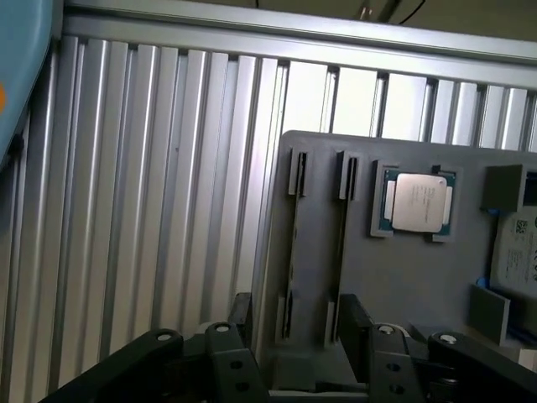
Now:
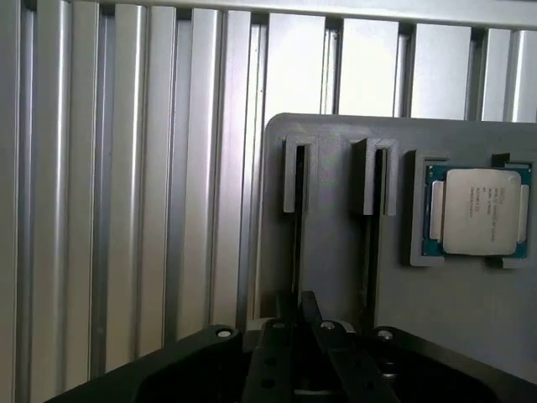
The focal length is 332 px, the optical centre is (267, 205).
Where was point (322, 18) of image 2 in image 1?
[325, 66]
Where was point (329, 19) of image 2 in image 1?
[330, 66]
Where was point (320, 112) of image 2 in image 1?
[319, 130]
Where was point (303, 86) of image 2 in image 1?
[309, 111]
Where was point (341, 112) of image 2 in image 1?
[333, 131]
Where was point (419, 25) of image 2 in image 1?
[391, 74]
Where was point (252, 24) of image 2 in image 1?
[278, 66]
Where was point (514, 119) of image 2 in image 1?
[453, 142]
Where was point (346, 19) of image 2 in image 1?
[341, 68]
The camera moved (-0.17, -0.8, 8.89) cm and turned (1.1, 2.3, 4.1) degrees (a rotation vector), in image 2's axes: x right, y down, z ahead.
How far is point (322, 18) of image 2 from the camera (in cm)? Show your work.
Same point in image 1: (325, 66)
Lens distortion: small
With the camera's turn undone = (325, 66) rotated by (-1.1, -2.3, -4.1) degrees = (301, 71)
Disparity in y = 71 - 18 = 53 px
Pixels from centre = 71 - 205 = -134 px
Depth = (focal length * move down - pixels from centre * move ahead) / disparity = (332 * (-0.8) - (-134) * 8.89) / 53 = (-265.6 - (-1191.26)) / 53 = 925.66 / 53 = 17.5 cm
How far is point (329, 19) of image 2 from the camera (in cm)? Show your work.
Same point in image 1: (330, 66)
Lens distortion: small
With the camera's turn undone = (330, 66) rotated by (-1.1, -2.3, -4.1) degrees = (306, 71)
Disparity in y = 71 - 19 = 52 px
Pixels from centre = 71 - 205 = -134 px
Depth = (focal length * move down - pixels from centre * move ahead) / disparity = (332 * (-0.8) - (-134) * 8.89) / 52 = (-265.6 - (-1191.26)) / 52 = 925.66 / 52 = 17.8 cm
